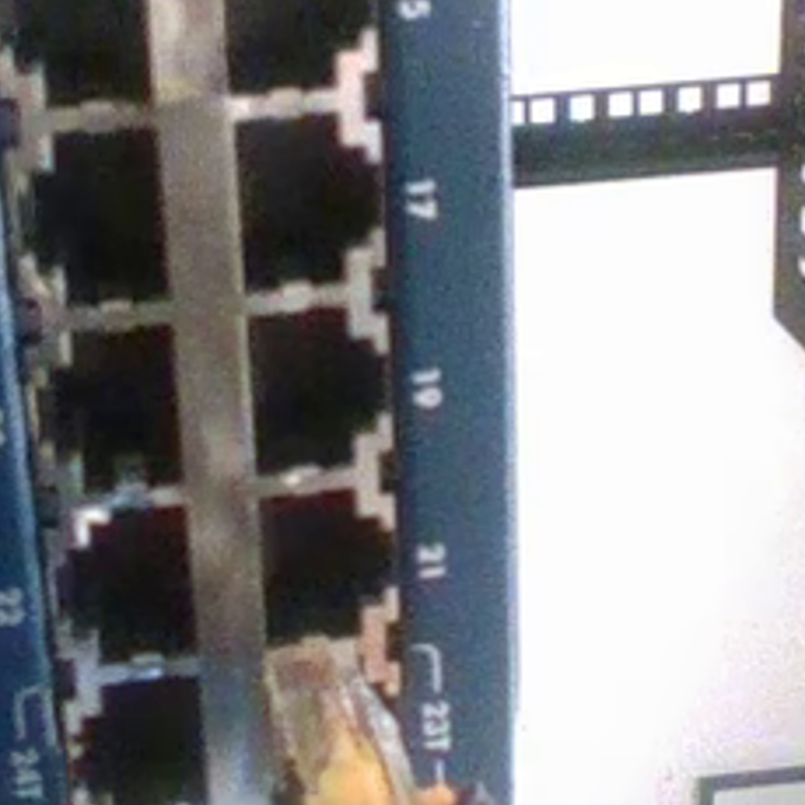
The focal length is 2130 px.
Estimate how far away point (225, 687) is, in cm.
16.2
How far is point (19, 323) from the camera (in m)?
0.149
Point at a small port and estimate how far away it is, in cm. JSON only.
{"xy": [316, 383], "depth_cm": 15.6}
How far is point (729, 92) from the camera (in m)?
0.950
